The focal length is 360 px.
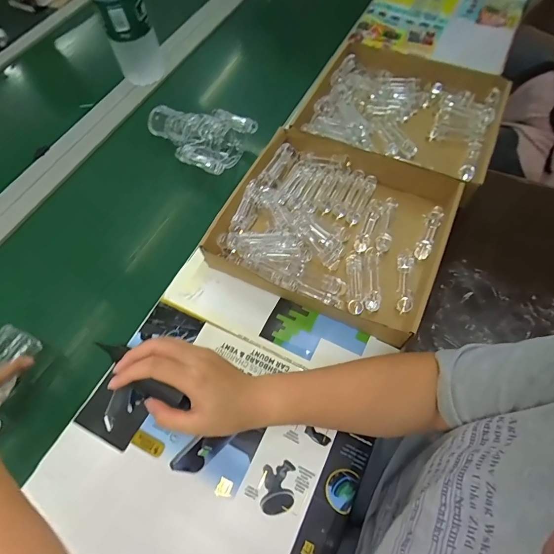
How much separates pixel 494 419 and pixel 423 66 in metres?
0.653

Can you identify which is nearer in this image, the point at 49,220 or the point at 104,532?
the point at 104,532

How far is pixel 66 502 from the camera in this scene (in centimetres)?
39.6

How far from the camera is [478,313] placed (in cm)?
95.3

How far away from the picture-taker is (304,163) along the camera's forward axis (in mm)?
626

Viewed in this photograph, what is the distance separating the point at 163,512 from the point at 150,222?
620 mm

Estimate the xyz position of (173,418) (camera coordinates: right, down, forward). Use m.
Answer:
(-0.095, 0.131, 0.331)

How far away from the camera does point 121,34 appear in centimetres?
68.6

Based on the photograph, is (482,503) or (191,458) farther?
(191,458)

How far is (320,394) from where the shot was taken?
1.231ft

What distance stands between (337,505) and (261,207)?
0.417 m

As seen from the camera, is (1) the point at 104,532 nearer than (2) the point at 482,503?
No

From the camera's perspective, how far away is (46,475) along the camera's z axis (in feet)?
1.338

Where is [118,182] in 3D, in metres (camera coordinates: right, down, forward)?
(-0.354, -0.211, 0.806)

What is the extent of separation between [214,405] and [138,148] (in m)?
0.626

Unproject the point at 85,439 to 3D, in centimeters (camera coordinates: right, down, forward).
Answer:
(-23.0, 19.5, 43.2)

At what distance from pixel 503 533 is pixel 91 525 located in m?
0.391

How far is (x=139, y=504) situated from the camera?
40.0cm

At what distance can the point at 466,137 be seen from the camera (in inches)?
24.34

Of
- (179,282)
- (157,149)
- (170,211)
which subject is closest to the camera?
(179,282)

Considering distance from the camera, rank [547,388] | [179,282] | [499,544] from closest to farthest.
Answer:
[499,544] → [547,388] → [179,282]

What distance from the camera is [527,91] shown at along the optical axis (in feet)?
2.540

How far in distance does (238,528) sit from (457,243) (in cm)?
77.3
